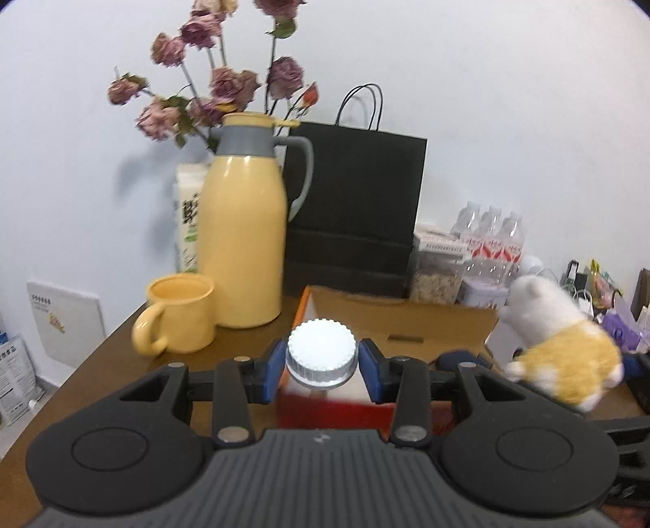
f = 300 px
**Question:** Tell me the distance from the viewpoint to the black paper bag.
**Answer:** 54.1 centimetres.

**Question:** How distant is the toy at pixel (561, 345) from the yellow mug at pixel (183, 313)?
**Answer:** 38.0 centimetres.

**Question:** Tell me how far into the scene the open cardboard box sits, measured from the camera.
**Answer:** 43.0 centimetres.

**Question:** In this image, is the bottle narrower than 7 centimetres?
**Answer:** Yes.

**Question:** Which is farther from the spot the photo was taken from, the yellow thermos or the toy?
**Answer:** The yellow thermos.

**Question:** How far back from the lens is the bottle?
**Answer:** 13.1 centimetres.

